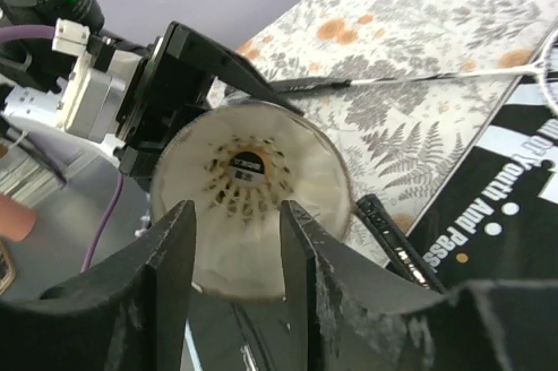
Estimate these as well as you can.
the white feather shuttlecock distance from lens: 17cm.
